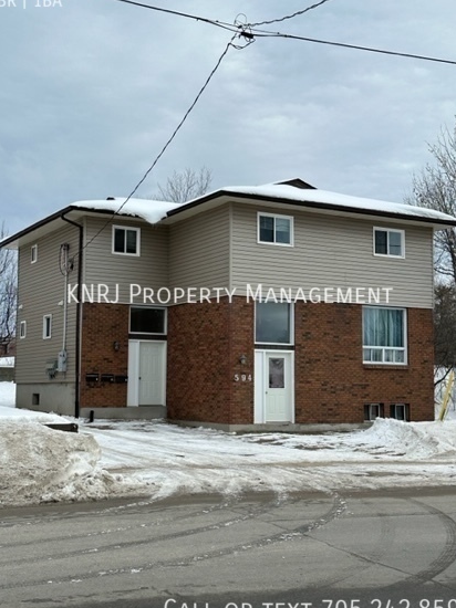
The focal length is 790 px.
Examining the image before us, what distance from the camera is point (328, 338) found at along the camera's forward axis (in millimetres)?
22796

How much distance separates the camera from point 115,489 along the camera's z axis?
11185 mm

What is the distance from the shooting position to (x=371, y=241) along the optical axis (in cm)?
2397

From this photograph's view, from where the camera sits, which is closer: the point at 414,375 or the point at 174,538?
the point at 174,538

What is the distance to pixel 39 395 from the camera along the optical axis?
86.7 feet

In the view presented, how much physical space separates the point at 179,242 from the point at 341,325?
564 centimetres

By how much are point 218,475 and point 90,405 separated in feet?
36.7

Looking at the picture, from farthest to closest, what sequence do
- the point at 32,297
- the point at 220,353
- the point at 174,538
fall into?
the point at 32,297 → the point at 220,353 → the point at 174,538

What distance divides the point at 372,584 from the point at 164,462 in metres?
8.38

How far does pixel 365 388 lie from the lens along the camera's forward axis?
23.2 m

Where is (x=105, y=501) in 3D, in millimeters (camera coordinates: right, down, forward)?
(-1647, 2660, 10654)

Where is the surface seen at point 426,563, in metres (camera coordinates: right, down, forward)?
(1.80, 2.35, 7.16)

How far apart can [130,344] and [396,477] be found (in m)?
12.3

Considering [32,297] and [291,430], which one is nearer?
[291,430]

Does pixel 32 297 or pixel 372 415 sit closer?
pixel 372 415

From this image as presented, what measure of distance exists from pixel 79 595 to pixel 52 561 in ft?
3.87

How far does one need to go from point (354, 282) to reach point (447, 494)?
12.2 meters

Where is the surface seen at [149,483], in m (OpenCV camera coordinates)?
(-1.17, 2.71, 11.90)

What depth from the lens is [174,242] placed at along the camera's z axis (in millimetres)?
24928

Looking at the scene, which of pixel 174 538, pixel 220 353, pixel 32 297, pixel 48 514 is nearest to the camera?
pixel 174 538

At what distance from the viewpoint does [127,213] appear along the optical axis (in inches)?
945

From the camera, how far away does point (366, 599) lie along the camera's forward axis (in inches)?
234

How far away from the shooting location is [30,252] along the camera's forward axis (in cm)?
2877
